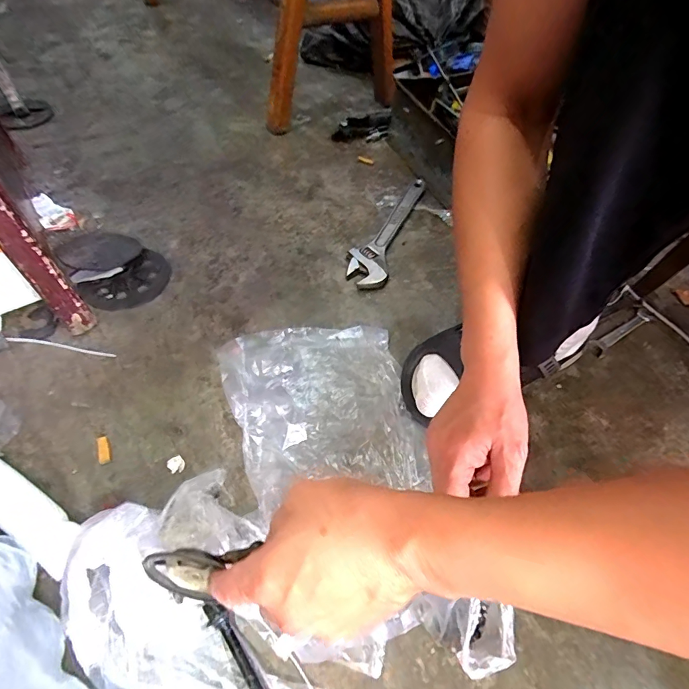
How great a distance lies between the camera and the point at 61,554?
0.358 meters

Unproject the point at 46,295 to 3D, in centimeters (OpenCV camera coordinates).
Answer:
(-33.0, -5.4, 43.8)

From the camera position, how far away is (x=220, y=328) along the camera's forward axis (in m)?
0.535

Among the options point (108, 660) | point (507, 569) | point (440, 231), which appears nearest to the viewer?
point (507, 569)

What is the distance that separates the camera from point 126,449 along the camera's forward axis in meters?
0.432

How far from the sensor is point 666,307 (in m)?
0.619

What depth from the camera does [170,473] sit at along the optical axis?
420mm

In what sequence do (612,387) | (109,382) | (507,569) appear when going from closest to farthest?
(507,569)
(109,382)
(612,387)

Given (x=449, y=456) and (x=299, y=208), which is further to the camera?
(x=299, y=208)

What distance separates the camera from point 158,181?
2.272 feet

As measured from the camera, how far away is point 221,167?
28.63 inches

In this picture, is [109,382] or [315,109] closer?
[109,382]

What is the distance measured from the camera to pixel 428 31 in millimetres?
987

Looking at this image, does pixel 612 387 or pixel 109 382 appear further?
pixel 612 387

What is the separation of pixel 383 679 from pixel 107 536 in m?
0.262

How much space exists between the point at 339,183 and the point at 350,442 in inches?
19.70

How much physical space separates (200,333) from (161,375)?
0.073 metres

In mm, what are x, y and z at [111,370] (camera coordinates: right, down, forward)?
(-283, 31, 481)

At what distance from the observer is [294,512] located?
0.233 meters

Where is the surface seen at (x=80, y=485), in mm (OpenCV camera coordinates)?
(-270, 145, 405)

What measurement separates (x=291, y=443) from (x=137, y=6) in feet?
4.125

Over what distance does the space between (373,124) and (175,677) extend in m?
0.939

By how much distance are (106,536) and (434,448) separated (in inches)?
11.16
